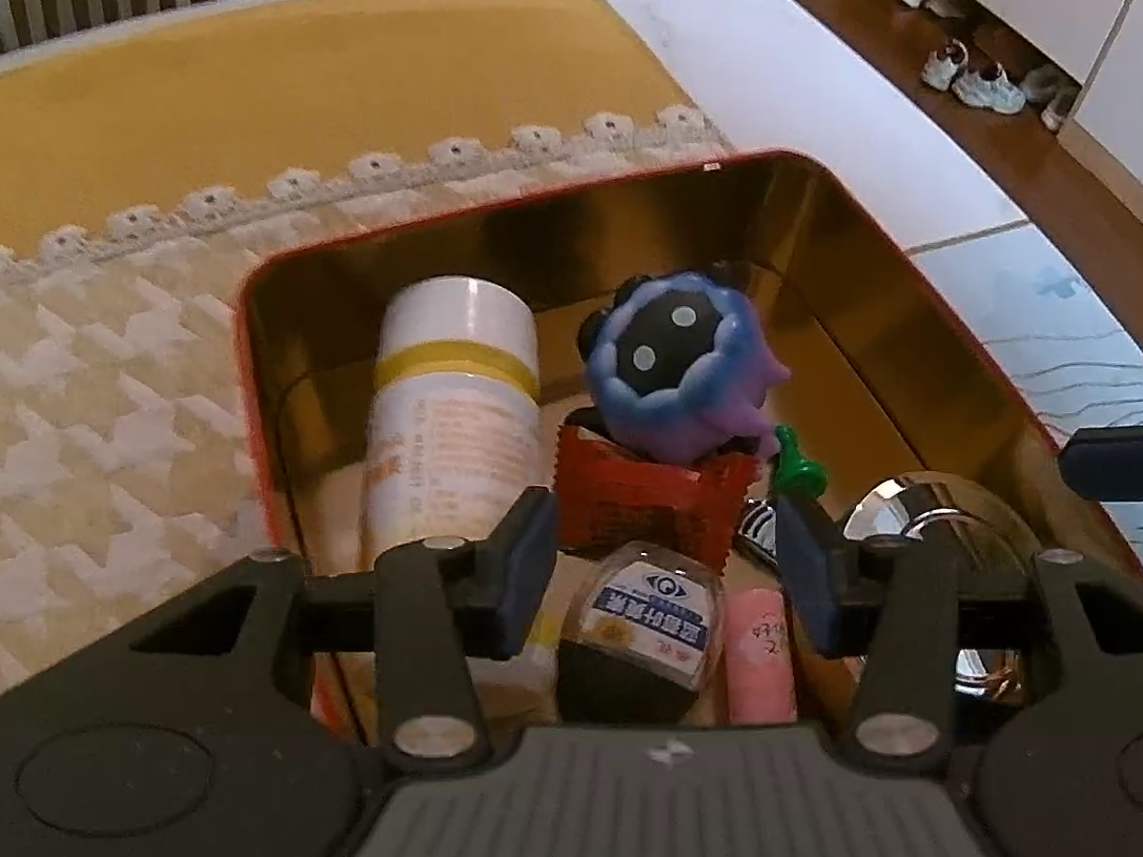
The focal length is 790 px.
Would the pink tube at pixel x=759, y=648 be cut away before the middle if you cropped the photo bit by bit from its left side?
No
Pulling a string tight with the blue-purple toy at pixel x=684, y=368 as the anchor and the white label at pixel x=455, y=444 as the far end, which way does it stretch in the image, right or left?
Left
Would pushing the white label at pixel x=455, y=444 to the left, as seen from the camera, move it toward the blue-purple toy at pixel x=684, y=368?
No
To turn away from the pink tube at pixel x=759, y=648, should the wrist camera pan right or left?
Left
